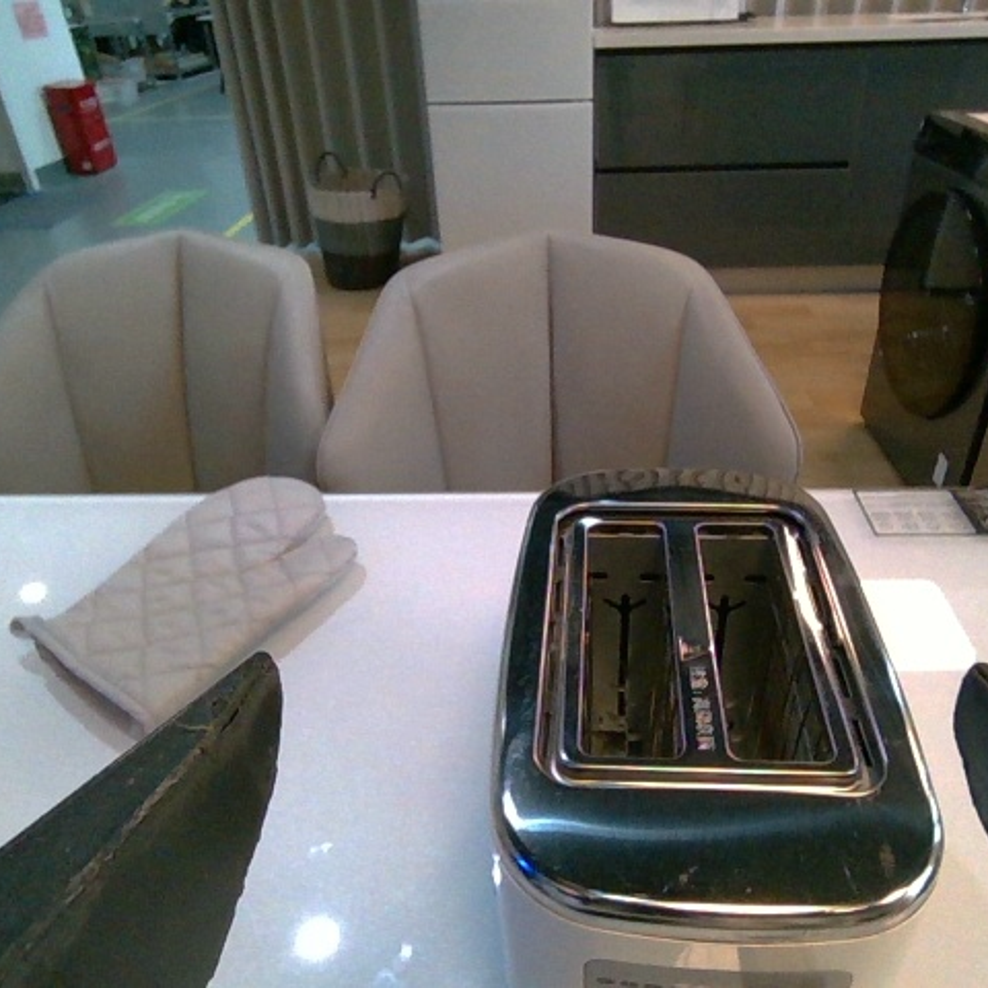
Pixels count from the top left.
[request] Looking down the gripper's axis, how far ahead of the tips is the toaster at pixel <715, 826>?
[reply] about 3.7 in
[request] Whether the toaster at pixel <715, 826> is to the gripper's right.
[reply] yes
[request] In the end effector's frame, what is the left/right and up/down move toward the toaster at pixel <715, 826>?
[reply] right by 1.7 in, down by 5.7 in
